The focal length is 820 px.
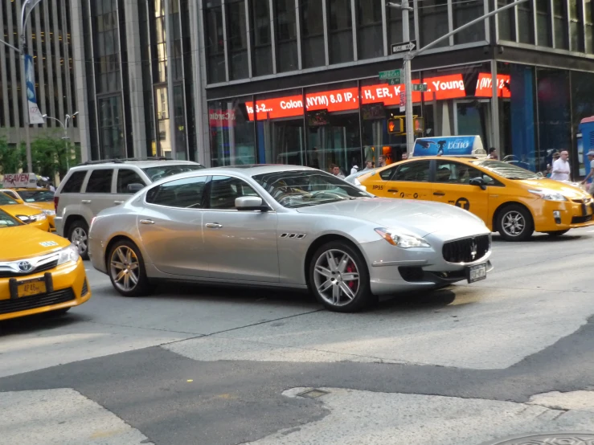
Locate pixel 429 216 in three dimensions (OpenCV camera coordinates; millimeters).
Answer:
(1325, -60, 8172)

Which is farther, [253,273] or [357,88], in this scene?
[357,88]

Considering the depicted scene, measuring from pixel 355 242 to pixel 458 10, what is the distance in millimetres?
24352

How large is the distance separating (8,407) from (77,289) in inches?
125

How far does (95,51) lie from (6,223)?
140ft

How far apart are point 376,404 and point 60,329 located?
435 cm

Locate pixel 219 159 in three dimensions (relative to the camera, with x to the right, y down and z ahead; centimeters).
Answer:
(-379, -307, 3978)

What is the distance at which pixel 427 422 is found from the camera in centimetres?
457

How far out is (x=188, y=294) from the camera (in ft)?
33.1

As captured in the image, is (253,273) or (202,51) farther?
(202,51)

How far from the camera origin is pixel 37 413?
5.25 m

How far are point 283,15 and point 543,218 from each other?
2405 centimetres

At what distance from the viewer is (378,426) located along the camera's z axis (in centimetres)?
459

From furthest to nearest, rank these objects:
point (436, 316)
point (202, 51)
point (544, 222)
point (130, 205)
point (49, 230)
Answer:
1. point (202, 51)
2. point (49, 230)
3. point (544, 222)
4. point (130, 205)
5. point (436, 316)

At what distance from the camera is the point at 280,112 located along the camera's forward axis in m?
36.2

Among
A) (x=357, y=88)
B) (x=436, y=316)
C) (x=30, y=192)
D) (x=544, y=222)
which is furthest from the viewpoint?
(x=357, y=88)

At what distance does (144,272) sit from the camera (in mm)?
9883

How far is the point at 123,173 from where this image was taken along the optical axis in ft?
48.8

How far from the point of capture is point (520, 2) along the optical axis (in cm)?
2134

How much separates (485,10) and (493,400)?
26.8 m

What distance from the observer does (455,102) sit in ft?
99.9

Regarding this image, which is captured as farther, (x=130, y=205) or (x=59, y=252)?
(x=130, y=205)

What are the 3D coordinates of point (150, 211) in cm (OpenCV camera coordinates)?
(-176, -13, 984)
